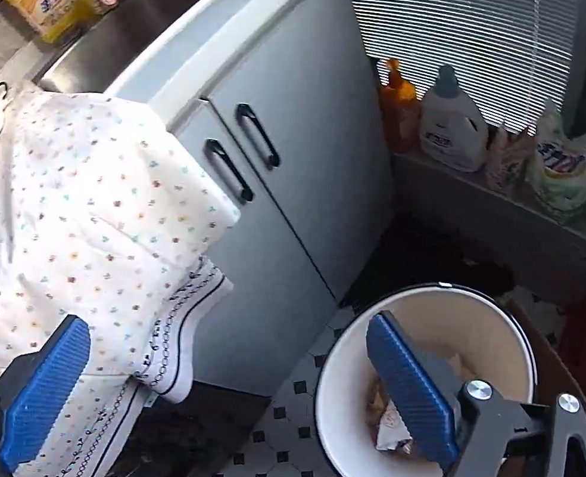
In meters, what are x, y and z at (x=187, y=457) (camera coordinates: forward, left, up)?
(0.761, 0.233, -0.545)

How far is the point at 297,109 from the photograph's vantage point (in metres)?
0.516

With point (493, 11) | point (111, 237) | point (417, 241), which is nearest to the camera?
point (111, 237)

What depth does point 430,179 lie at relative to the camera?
85.1 cm

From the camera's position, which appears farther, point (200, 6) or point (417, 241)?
point (417, 241)

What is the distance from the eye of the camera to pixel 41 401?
0.069 m

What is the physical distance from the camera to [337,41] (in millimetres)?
523

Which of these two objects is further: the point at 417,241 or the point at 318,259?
the point at 417,241

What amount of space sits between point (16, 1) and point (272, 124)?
599 millimetres

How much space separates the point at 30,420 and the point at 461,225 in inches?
39.77

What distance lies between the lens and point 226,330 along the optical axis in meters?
0.629

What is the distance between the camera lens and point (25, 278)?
27.2cm

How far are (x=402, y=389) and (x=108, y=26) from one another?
766mm

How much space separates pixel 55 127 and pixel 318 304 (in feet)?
2.406

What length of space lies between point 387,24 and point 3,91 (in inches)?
30.67

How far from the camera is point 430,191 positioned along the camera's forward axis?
0.891 metres

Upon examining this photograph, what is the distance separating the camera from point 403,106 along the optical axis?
0.750m

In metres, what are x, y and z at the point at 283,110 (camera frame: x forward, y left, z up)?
(0.492, 0.010, 0.178)

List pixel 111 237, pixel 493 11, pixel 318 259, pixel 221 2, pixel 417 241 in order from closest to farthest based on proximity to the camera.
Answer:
pixel 111 237, pixel 221 2, pixel 493 11, pixel 318 259, pixel 417 241

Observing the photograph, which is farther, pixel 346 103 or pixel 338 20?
pixel 346 103

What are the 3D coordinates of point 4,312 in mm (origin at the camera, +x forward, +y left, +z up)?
(264, 269, -78)

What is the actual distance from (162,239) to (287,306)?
0.448 m

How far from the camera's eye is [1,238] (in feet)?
0.966
